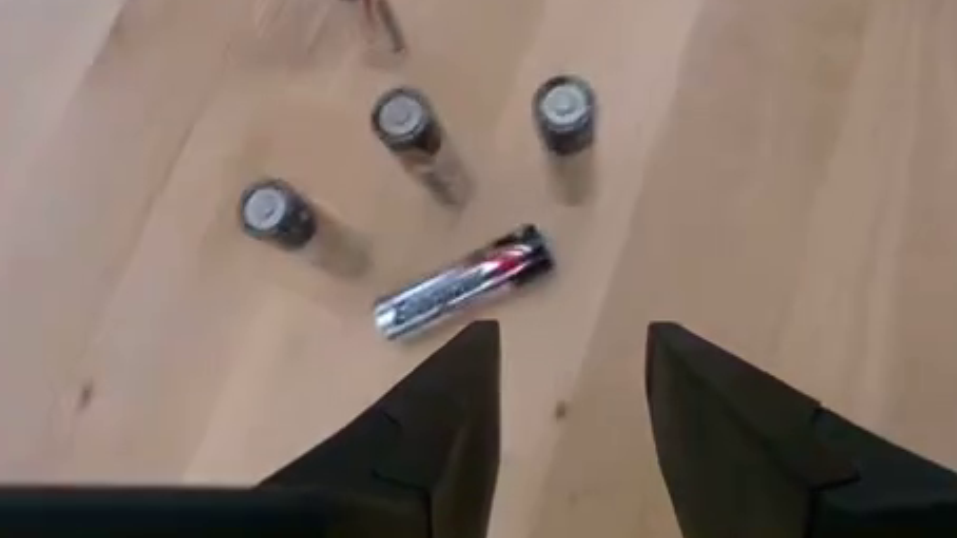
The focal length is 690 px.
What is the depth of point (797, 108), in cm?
20.0
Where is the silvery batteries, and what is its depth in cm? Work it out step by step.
Pixel: (454, 287)
Edge pixels: (377, 328), (547, 243)
Apparent size = √((547 - 377)² + (328 - 243)²) = 190 px
Real size ≈ 5.0 cm
Depth = focal length · real size / apparent size = 690 · 5.0 / 190 = 18.2 cm
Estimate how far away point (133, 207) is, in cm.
21.6
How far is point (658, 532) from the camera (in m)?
0.172
